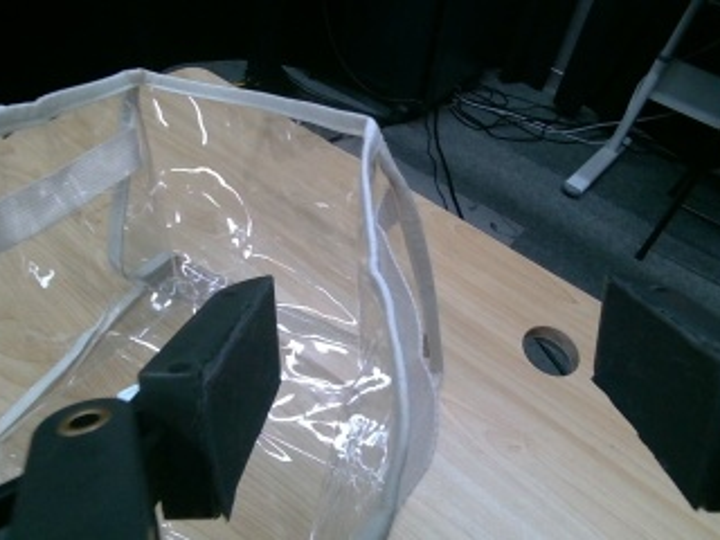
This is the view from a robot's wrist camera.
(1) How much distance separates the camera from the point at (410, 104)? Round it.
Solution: 163 centimeters
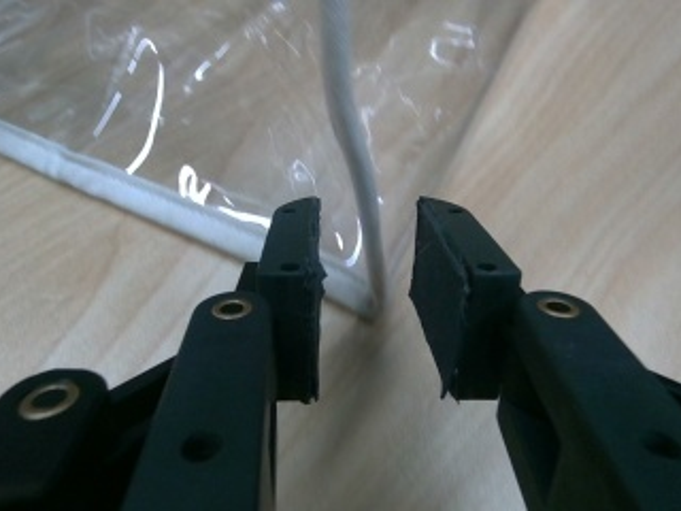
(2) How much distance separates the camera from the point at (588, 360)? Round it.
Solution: 6 centimeters
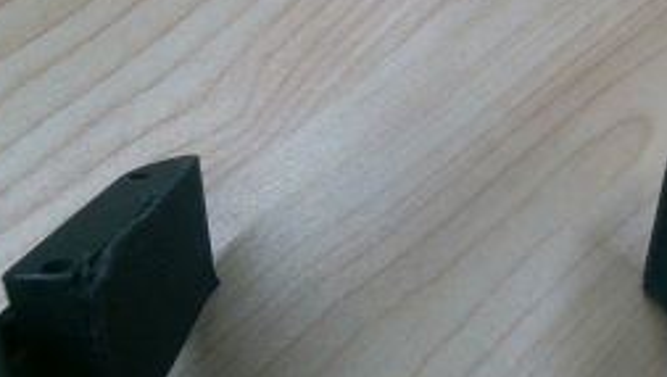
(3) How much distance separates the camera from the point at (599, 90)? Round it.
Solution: 12 centimeters
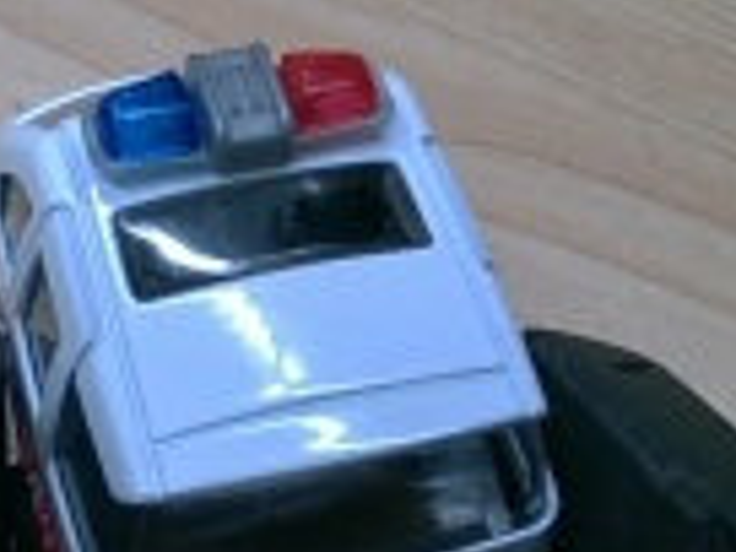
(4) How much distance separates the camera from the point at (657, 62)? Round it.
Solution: 15 centimeters
